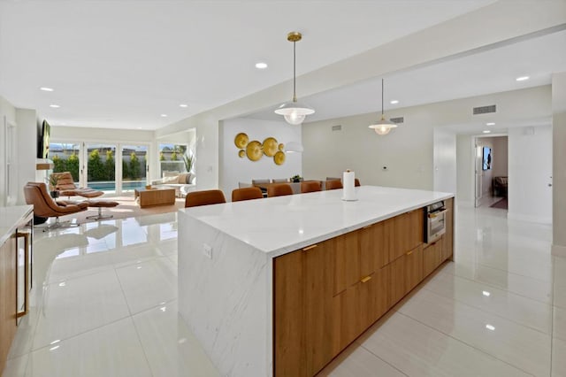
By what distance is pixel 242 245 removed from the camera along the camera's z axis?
1434mm

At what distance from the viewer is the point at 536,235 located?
4.76 meters

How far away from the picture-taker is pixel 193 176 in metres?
10.5

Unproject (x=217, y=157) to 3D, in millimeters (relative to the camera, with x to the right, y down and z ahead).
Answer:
(-1641, -782, 6895)

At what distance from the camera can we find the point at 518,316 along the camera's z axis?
226 centimetres

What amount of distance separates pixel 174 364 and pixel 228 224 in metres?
0.92

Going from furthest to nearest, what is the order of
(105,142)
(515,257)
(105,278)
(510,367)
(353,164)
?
(105,142) > (353,164) > (515,257) > (105,278) > (510,367)

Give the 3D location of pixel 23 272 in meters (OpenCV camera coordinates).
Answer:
(-1.90, 0.61, 2.03)

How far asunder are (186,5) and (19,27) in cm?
179

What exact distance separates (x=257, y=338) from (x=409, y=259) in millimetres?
1729

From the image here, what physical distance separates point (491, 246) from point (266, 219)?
3939 millimetres

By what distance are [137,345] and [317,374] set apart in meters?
1.22

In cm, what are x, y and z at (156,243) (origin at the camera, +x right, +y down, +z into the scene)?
(-192, 84, 421)

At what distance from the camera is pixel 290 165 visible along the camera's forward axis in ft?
29.8

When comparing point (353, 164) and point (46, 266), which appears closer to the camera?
point (46, 266)

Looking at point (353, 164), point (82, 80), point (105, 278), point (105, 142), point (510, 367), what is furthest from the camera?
point (105, 142)

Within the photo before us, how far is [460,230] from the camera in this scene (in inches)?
204

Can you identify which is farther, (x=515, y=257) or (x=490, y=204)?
(x=490, y=204)

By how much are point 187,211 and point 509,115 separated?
233 inches

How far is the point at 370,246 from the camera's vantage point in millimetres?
1955

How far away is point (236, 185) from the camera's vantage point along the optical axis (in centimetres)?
770

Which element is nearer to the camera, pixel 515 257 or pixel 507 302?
pixel 507 302

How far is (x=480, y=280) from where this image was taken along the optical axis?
2939 millimetres
